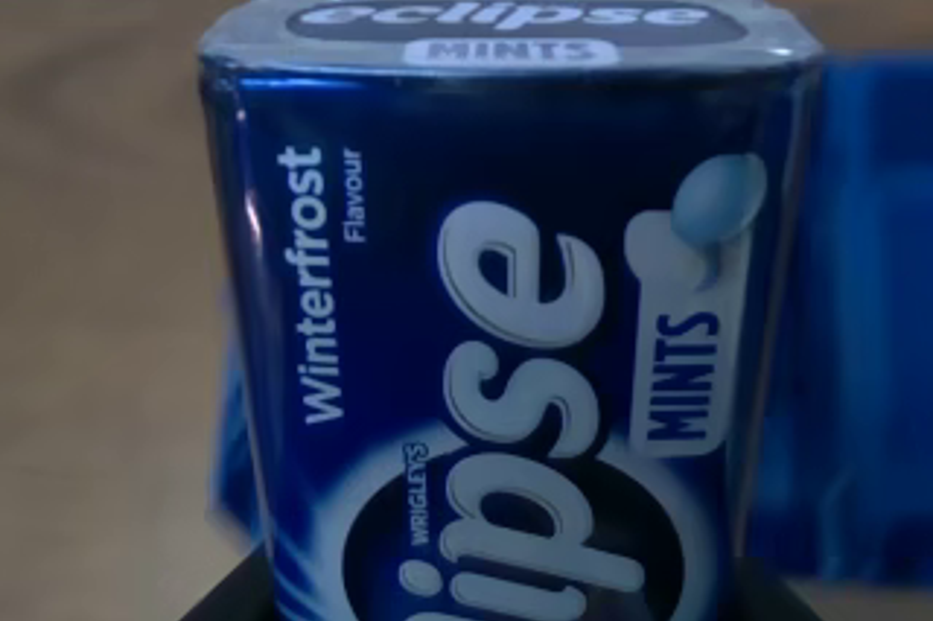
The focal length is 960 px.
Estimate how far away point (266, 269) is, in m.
0.062
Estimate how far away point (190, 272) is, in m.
0.404
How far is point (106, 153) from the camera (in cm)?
42.5
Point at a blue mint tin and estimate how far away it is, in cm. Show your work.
Location: (517, 418)
Opposite edges: (246, 376), (762, 376)
Apparent span = 762 - 246 = 516 px
Physical span: about 3.6 cm
Depth = focal length * physical span / apparent span = 960 * 3.6 / 516 = 6.7 cm
